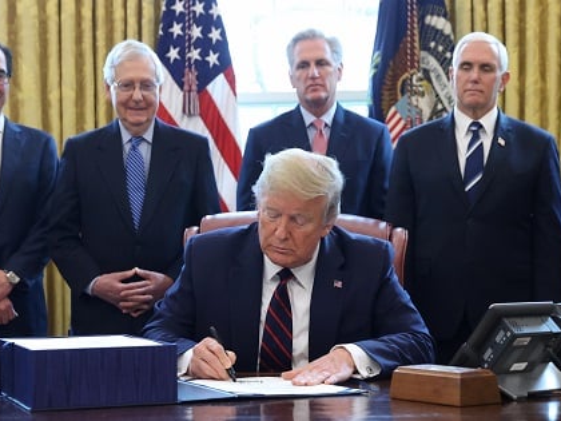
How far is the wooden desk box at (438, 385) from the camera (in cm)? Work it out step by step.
Edge pixels: (390, 381), (500, 390)
Actual size ≈ 25.2 cm
Apparent size = √((500 - 390)² + (390 - 381)²) = 110 px
Focal length ≈ 1080 px
Depth = focal length · actual size / apparent size = 1080 · 25.2 / 110 = 247.4 cm
